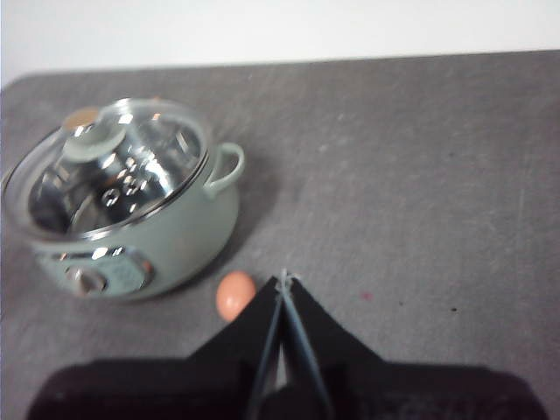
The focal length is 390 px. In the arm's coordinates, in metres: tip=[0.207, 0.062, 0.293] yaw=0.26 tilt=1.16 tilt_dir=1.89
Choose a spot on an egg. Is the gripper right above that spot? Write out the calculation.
Egg: at (236, 292)
Spot straight below the gripper: below the picture
Error right in the picture ≈ -0.086 m
Error up in the picture ≈ 0.158 m
Picture right, in the arm's axes = (cos(yaw), sin(yaw)) = (cos(0.26), sin(0.26)) = (0.966, 0.257)
Picture up, in the arm's axes = (-sin(yaw), cos(yaw)) = (-0.257, 0.966)
Move = error right * picture right + error up * picture up = -0.086 * (0.966, 0.257) + 0.158 * (-0.257, 0.966) = (-0.124, 0.131) m
Target = tip + move = (0.207, 0.062) + (-0.124, 0.131) = (0.083, 0.193) m
Length of the move = sqrt((-0.124)^2 + 0.131^2) = 0.180 m
Lined up (within 0.02 m)? 0.180 >= 0.02, so no
